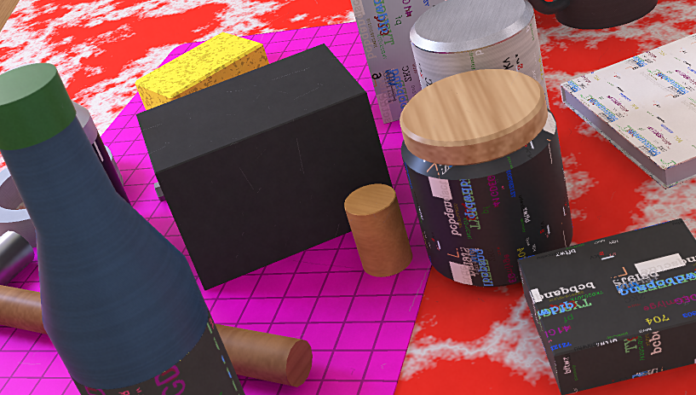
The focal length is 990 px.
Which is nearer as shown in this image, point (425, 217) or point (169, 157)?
point (425, 217)

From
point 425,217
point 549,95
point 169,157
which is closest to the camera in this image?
point 425,217

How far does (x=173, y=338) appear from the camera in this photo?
0.373 metres

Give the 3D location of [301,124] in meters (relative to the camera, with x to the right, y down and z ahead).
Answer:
(-0.027, -0.042, 0.579)

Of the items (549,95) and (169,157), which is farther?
(549,95)

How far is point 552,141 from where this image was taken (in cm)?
51.4

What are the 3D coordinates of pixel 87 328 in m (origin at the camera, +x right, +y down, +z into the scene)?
(-0.095, 0.048, 0.361)

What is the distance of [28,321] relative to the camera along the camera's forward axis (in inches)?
23.77

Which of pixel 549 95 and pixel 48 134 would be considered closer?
pixel 48 134

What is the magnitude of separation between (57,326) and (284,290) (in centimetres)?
23.7

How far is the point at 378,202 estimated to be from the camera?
0.561 meters

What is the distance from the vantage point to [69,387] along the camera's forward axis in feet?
1.863

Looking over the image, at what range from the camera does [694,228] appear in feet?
1.794

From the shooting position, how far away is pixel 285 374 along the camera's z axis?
0.506 m

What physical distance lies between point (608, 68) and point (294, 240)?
254 millimetres

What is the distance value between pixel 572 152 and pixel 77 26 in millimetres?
653

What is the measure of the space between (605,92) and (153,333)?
0.401 meters

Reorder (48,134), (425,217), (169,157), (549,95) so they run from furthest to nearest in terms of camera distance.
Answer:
(549,95)
(169,157)
(425,217)
(48,134)

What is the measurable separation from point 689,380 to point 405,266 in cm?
17.9

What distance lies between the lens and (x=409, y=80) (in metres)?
0.711

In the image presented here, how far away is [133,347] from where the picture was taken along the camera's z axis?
365 millimetres

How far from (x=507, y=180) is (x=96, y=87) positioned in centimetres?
54.2

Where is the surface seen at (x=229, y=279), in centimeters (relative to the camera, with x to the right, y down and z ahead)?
(-7.4, 5.1, 61.4)
